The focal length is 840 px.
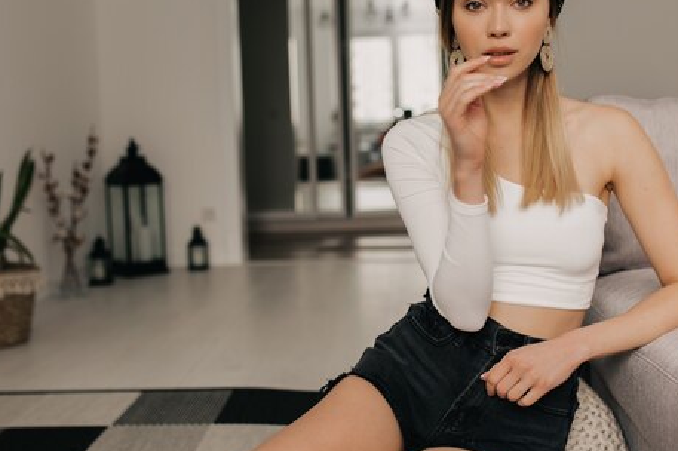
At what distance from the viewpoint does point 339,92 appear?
23.2 feet

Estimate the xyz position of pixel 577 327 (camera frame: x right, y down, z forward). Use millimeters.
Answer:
(381, 162, 1332)

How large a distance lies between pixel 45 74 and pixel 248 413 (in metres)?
2.79

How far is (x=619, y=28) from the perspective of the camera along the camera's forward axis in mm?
4950

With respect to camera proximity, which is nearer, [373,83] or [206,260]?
[206,260]

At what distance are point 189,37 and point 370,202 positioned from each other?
2.80m

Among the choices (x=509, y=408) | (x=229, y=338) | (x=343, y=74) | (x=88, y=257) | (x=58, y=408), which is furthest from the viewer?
(x=343, y=74)

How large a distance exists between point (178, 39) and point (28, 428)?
3353 mm

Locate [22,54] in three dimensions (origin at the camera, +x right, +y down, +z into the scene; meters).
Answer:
(-1.55, -0.84, 4.13)

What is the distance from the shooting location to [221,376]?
105 inches

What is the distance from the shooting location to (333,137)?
734 cm

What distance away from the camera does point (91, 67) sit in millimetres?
5059

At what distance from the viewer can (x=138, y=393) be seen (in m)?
2.50

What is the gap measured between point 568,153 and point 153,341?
89.0 inches

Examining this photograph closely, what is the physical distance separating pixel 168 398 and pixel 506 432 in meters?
1.49

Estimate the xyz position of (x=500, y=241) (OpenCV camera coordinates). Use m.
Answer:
(0.24, 0.02, 1.26)

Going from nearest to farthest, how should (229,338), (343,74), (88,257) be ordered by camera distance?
1. (229,338)
2. (88,257)
3. (343,74)

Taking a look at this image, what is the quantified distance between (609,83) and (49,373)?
365 cm

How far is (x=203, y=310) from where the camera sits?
3747 mm

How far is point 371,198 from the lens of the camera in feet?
24.6

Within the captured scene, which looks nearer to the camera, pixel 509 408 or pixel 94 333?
pixel 509 408

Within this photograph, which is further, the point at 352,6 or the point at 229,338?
the point at 352,6

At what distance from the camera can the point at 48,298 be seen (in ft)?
13.9
